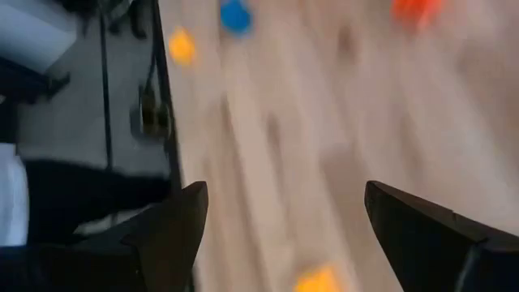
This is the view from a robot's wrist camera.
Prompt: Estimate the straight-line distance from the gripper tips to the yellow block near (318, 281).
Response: It's 17.6 cm.

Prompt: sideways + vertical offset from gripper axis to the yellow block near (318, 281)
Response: Move 3.9 cm to the right and 14.7 cm down.

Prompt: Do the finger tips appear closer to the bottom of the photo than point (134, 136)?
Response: Yes.

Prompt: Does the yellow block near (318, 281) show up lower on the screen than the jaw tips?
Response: Yes.

